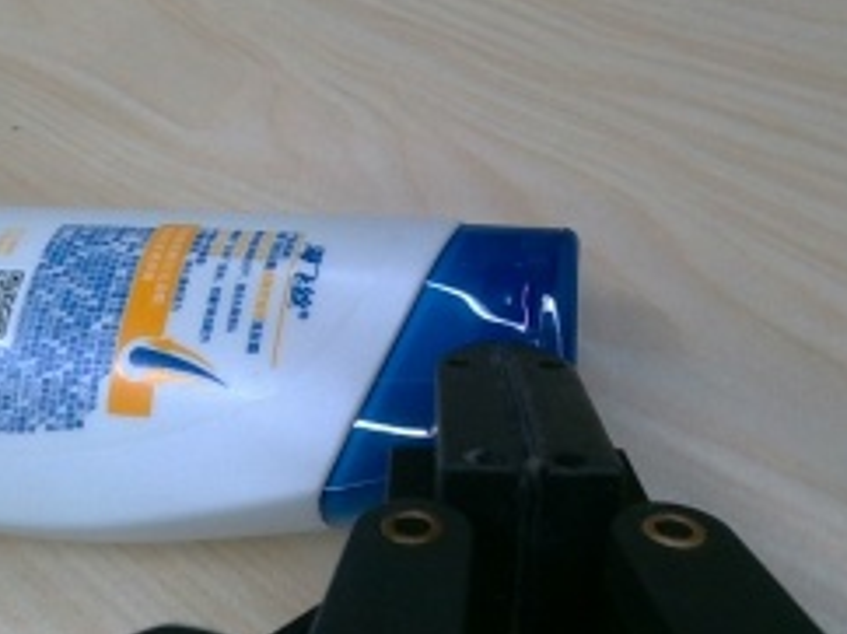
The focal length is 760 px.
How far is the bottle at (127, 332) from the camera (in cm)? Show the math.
True span ≈ 5.4 cm
Endpoints: (122, 533), (131, 214)
Span in the image = √((131 − 122)² + (533 − 214)²) = 319 px
Depth = focal length × true span / span in the image = 760 × 5.4 / 319 = 12.9 cm
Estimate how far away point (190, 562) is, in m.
0.138
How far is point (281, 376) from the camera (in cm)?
11.8
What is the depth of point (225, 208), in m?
0.178
